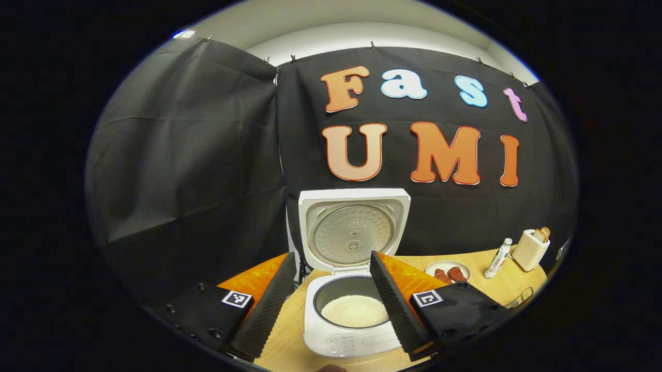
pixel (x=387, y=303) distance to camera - 8 cm.
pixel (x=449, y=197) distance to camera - 63 cm.
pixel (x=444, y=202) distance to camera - 65 cm.
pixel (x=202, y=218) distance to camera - 49 cm.
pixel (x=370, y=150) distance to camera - 77 cm.
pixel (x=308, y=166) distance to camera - 97 cm.
